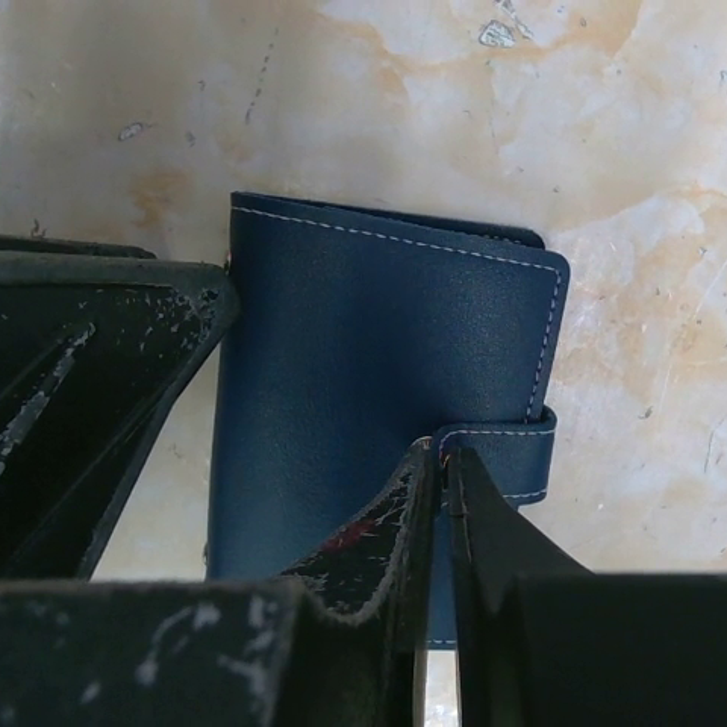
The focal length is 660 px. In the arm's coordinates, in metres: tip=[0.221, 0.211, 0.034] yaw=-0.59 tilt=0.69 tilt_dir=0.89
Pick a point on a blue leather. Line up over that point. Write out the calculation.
Blue leather: pixel (388, 347)
Where the gripper would land: (442, 445)
Offset right in the image ≈ -0.012 m
Offset up in the image ≈ 0.023 m
Image right, in the arm's axes = (cos(yaw), sin(yaw)) = (cos(-0.59), sin(-0.59)) = (0.831, -0.556)
Image up, in the arm's axes = (-sin(yaw), cos(yaw)) = (0.556, 0.831)
Move = offset right × image right + offset up × image up = -0.012 × (0.831, -0.556) + 0.023 × (0.556, 0.831) = (0.003, 0.026) m
New position = tip + move = (0.221, 0.211) + (0.003, 0.026) = (0.224, 0.237) m
Distance to move = √(0.003² + 0.026²) = 0.026 m
Lined up before moving (within 0.02 m)? 0.026 ≥ 0.02, so no
